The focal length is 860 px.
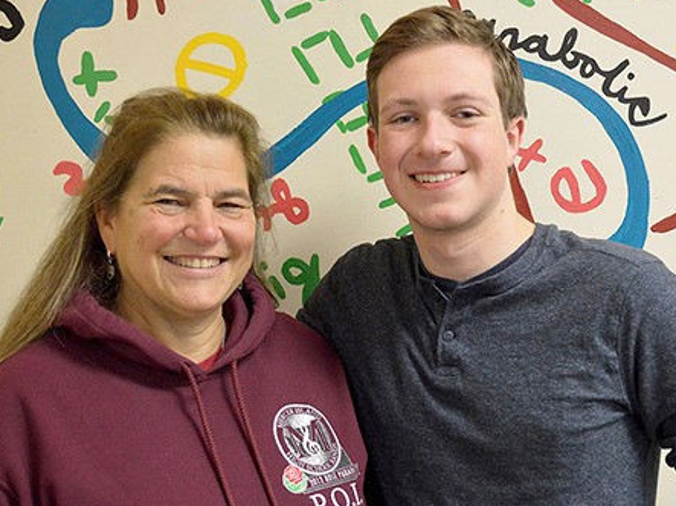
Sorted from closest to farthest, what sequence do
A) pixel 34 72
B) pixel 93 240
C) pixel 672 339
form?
pixel 672 339 → pixel 93 240 → pixel 34 72

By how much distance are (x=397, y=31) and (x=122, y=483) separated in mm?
713

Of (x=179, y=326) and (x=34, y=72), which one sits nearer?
(x=179, y=326)

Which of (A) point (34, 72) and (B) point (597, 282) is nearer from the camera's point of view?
(B) point (597, 282)

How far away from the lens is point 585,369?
1148 mm

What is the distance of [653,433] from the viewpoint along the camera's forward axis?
1164 mm

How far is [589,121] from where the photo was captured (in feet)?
4.57

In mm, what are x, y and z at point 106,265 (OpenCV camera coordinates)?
(-351, 20, 1314)

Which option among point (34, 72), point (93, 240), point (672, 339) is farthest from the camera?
point (34, 72)

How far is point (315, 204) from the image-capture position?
4.98ft

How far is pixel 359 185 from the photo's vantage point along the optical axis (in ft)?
4.91

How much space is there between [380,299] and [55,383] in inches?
19.0

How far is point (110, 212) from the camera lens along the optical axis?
1251mm

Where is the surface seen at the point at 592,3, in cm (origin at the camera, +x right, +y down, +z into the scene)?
(41, -40, 137)

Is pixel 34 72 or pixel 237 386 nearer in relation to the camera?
pixel 237 386

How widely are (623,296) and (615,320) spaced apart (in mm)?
34

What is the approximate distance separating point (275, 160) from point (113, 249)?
14.8 inches

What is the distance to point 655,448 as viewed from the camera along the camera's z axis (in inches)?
48.2

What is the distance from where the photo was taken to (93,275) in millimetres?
1301

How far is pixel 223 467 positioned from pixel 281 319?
0.93ft

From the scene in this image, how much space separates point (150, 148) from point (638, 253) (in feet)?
2.28

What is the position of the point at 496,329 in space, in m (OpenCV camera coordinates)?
(0.22, 0.11, 1.19)

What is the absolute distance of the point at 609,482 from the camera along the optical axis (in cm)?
116
